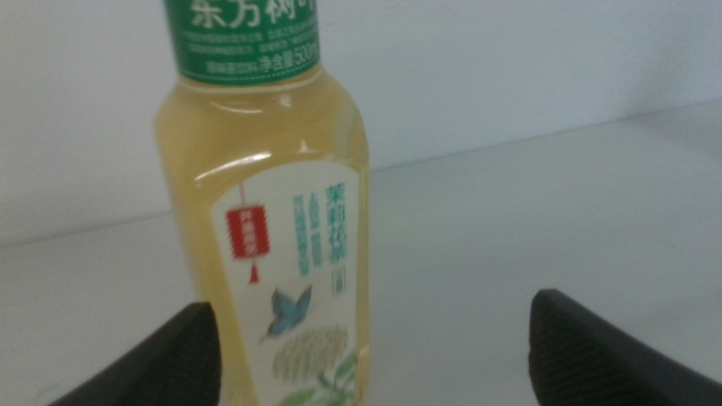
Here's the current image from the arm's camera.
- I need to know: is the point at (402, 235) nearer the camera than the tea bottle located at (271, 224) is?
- No.
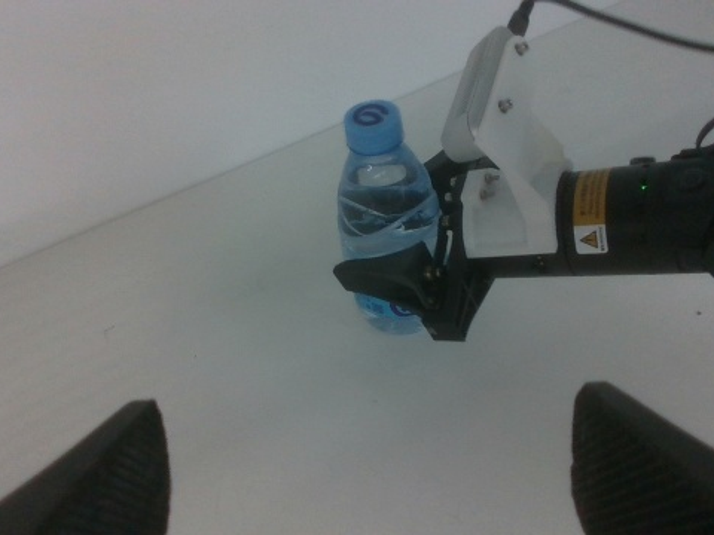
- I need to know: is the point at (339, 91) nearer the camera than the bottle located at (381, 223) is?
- No.
